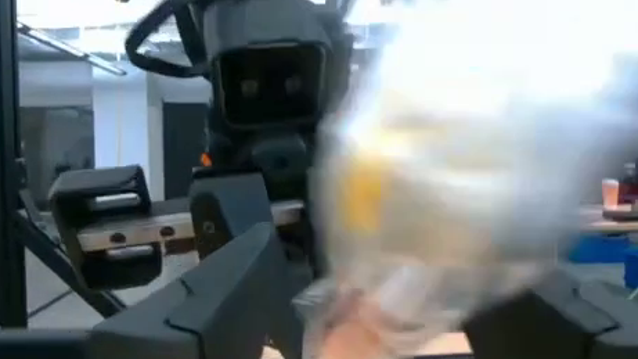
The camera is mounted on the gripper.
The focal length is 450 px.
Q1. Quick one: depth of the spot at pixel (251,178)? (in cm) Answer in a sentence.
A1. The spot at pixel (251,178) appears at a camera distance of 19.0 cm.

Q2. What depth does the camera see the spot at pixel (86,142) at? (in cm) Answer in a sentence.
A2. Measured from the camera, the spot at pixel (86,142) is 421.7 cm away.

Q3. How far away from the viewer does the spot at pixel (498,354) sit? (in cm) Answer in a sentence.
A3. The photo places the spot at pixel (498,354) at a depth of 8.2 cm.

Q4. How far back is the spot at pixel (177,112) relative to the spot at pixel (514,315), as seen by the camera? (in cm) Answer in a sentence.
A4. The depth gap between the spot at pixel (514,315) and the farther spot at pixel (177,112) is 421.7 cm.

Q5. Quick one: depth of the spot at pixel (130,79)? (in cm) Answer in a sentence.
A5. The camera sees the spot at pixel (130,79) at a depth of 429.6 cm.

